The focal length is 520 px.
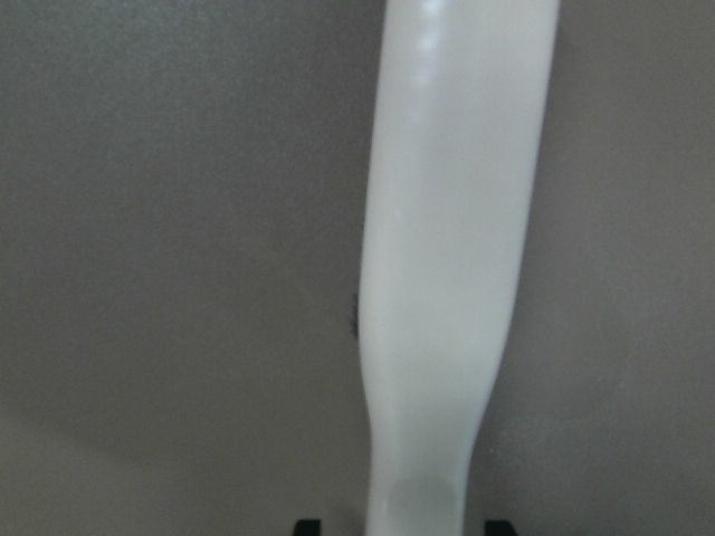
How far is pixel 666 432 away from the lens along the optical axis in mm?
190

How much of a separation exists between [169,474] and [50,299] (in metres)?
0.072

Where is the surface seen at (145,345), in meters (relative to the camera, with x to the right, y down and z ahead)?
(-0.072, 0.027, 0.174)

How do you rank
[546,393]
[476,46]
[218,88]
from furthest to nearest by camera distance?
[546,393]
[218,88]
[476,46]

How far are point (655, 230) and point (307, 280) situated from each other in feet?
0.399

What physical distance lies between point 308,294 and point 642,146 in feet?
0.407

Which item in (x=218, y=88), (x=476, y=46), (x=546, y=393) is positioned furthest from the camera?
(x=546, y=393)

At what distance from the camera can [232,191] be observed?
0.169 metres

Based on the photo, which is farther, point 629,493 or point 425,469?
point 629,493

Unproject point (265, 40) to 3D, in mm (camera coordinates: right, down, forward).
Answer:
(-30, -71, 163)

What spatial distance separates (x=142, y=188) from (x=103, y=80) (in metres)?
0.035

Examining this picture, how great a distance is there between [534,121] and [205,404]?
0.450ft

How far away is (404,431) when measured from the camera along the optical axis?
0.124 metres

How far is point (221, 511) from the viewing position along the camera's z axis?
18.4cm

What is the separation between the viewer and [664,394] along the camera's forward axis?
0.188m

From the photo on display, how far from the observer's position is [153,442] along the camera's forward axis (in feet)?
0.587

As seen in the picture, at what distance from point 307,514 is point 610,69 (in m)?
0.185

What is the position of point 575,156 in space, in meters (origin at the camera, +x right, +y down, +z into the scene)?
(0.073, -0.037, 0.174)

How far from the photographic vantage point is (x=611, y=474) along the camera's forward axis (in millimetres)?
191

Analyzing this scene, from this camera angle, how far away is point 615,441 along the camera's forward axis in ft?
0.620

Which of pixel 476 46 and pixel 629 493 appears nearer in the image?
pixel 476 46

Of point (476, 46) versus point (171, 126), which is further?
point (171, 126)

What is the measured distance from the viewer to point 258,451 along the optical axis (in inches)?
7.14
